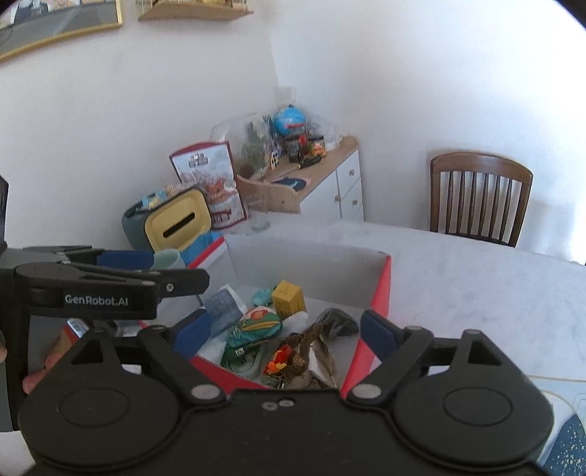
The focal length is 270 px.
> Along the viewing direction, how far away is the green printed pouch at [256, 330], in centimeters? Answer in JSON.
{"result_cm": 33.0}
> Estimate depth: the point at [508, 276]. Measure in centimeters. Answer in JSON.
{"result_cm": 36.8}
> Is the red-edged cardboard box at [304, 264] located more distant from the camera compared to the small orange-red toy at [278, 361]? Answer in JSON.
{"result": true}
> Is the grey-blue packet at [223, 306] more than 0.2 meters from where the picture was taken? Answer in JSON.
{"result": true}
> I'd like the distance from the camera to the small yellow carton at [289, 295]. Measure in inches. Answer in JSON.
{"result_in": 14.0}
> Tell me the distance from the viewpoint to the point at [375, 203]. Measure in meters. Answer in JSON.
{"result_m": 1.240}
